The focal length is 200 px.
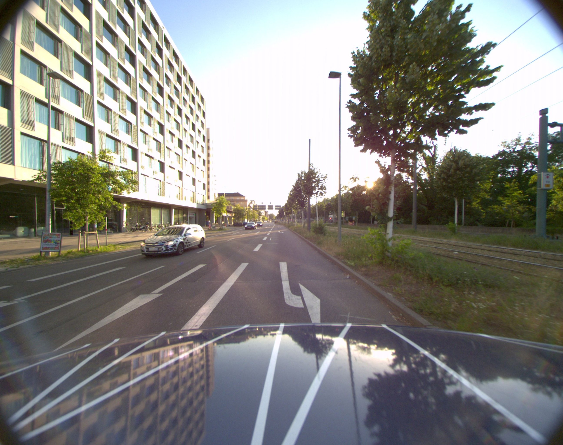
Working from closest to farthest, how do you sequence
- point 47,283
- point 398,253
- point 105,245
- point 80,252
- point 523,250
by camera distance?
point 398,253
point 47,283
point 523,250
point 80,252
point 105,245

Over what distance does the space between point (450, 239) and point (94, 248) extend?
23413 mm

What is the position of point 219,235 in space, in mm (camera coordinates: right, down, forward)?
(-7721, 1307, 24310)

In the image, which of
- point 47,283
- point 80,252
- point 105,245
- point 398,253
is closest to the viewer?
point 398,253

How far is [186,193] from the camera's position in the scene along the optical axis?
37.9 m

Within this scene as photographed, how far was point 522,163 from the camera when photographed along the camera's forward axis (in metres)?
44.5

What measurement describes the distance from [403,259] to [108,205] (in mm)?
15506

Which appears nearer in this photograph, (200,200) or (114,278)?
(114,278)

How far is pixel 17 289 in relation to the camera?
217 inches

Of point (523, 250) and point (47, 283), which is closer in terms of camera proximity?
point (47, 283)

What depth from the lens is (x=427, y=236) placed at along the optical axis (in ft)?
52.2

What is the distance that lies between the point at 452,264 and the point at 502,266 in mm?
1482

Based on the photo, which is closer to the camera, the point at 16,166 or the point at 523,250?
the point at 523,250

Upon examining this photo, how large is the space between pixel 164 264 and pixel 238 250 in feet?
13.0

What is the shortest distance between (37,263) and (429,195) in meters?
42.4

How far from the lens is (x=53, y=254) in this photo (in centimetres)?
925

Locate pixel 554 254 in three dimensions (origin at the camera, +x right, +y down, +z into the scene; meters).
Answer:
(11.57, 1.27, 8.42)

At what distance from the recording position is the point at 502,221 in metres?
24.4

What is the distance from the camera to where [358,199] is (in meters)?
34.7

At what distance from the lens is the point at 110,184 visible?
480 inches

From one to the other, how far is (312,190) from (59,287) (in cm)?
1357

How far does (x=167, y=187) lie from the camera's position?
32037mm

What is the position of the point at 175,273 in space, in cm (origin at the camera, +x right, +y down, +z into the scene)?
(-366, 165, 674)
